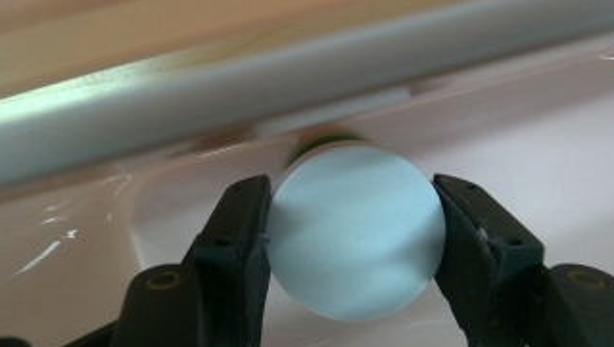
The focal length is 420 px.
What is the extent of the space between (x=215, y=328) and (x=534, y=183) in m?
0.127

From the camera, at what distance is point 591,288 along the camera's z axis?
0.065 meters

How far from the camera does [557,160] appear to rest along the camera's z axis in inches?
5.86

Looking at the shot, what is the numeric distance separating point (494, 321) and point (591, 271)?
0.060 feet

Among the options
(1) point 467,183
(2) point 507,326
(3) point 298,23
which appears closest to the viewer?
(2) point 507,326

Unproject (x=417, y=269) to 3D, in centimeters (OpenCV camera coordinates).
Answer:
(2.4, 2.1, 8.9)

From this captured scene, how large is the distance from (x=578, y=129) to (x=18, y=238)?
0.662 feet

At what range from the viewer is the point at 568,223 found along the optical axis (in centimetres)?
15.3

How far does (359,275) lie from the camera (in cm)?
8.8

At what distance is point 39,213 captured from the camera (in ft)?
0.473

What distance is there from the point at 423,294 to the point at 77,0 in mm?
157

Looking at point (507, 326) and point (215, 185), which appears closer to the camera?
point (507, 326)

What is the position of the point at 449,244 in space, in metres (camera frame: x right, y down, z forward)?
(0.031, 0.015, 0.088)

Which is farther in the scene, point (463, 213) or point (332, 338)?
point (332, 338)

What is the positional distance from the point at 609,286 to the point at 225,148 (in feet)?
0.370

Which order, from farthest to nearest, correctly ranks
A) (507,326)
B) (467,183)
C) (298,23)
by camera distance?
(298,23) > (467,183) > (507,326)

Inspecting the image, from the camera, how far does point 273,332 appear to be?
0.155m

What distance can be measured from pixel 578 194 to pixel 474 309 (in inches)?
4.01

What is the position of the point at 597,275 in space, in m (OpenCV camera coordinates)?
(0.049, 0.017, 0.068)

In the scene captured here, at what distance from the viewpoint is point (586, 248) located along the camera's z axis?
0.154 meters

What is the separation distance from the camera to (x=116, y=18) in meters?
0.138

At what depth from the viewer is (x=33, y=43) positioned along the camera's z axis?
0.455 feet

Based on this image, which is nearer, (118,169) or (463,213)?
(463,213)
